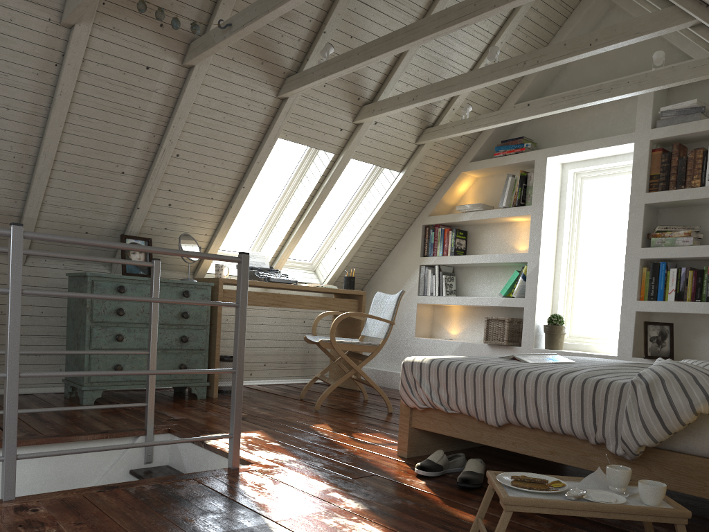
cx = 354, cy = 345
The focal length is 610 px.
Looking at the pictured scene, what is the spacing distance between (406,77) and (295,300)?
1.70 meters

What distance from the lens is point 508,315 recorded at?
15.3 feet

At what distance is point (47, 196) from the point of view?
3.50 metres

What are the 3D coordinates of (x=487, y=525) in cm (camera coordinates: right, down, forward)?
(40, 55, 186)

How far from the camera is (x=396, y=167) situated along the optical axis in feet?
14.9

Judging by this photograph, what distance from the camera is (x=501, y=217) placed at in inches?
177

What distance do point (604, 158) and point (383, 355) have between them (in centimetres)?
236

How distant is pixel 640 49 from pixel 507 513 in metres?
3.66

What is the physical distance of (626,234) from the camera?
378 cm

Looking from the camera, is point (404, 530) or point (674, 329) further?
point (674, 329)

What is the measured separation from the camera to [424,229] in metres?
5.09

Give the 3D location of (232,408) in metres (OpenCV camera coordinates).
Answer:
(-0.46, 0.24, 2.32)

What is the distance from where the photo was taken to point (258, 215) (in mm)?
4679

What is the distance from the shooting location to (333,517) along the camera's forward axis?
6.07 ft

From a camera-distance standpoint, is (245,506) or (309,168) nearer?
(245,506)

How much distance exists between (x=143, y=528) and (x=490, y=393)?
1288 mm

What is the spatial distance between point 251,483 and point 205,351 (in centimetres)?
199

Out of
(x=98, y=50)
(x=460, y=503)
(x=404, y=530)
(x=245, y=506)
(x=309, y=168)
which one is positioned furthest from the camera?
(x=309, y=168)

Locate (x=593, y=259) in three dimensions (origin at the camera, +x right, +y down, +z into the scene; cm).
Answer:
(170, -61, 433)

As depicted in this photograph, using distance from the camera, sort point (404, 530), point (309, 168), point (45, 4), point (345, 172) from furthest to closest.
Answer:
point (345, 172) > point (309, 168) > point (45, 4) > point (404, 530)

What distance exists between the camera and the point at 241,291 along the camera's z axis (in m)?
2.29

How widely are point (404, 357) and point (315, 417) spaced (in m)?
1.80

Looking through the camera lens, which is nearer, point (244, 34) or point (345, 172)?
point (244, 34)
